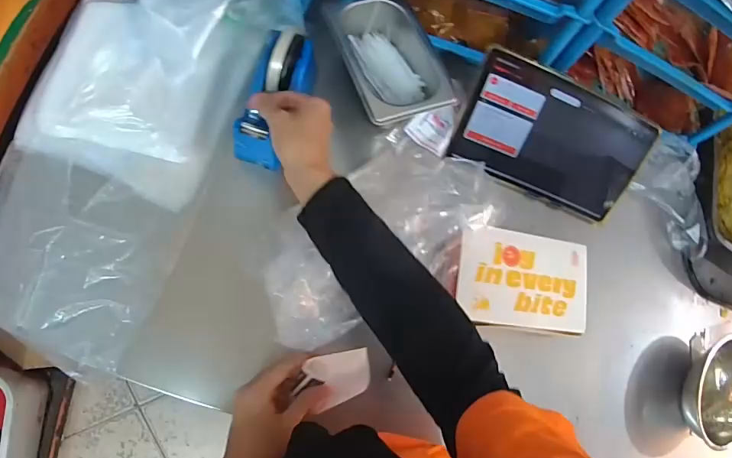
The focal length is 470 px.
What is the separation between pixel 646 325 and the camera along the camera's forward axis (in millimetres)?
593

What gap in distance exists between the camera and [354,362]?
17.94 inches

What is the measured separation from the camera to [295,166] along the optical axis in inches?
16.85

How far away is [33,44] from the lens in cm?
60.3

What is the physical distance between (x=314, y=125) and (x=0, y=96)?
1.778 feet

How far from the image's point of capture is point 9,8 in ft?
1.808

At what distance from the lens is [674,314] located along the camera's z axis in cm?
60.0

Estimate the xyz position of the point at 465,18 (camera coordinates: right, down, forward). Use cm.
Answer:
(14.8, -29.4, 61.1)

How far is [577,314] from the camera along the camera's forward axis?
0.508 metres

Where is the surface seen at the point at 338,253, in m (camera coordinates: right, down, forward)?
(-0.024, 0.022, 0.420)

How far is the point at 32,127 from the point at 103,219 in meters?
0.194

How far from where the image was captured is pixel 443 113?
1.883 feet

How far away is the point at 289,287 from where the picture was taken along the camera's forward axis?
49.9 cm

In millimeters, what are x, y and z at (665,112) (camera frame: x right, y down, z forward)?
(492, -183, 631)
